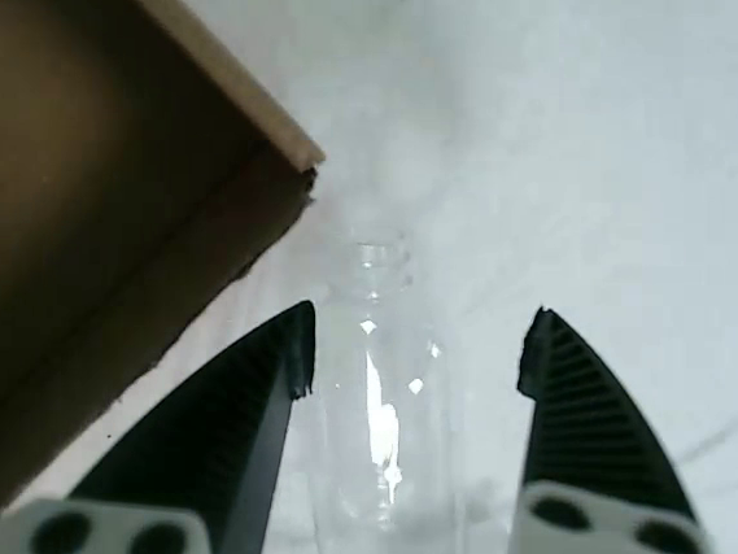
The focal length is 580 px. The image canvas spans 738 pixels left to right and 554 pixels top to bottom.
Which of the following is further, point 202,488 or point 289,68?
point 289,68

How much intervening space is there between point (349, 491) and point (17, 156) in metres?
0.126

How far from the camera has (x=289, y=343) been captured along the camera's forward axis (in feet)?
0.401

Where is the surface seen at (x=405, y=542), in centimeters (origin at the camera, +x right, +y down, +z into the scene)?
(1.1, 8.3, 18.6)

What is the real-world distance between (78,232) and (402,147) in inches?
3.23

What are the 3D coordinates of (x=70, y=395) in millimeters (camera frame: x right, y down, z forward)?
(-62, 24, 122)

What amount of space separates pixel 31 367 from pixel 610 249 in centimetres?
15.9

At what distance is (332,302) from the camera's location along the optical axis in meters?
0.159

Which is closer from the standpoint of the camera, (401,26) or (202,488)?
(202,488)

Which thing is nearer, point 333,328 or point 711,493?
point 333,328

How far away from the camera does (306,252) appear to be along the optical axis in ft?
0.502

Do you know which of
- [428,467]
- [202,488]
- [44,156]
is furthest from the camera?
[428,467]

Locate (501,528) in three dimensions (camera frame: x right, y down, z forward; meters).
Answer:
(0.043, 0.082, 0.192)

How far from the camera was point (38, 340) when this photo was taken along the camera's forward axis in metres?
0.144

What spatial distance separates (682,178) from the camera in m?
0.170

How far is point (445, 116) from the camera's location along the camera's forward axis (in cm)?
15.1

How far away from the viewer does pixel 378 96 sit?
0.478ft

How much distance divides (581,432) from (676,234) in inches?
4.12

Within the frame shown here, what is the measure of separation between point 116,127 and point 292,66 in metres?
0.043

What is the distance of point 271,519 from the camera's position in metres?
0.174

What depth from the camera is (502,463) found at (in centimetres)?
18.5

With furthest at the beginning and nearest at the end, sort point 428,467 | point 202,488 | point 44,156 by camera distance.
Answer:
point 428,467 → point 44,156 → point 202,488
